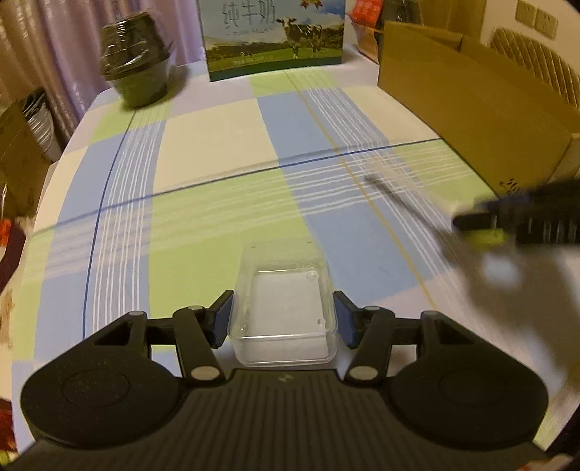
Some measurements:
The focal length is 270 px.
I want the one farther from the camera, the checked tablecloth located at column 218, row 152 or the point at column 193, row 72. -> point at column 193, row 72
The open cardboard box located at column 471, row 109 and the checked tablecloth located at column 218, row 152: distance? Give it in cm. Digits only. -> 30.5
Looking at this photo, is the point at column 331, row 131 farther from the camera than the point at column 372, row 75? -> no
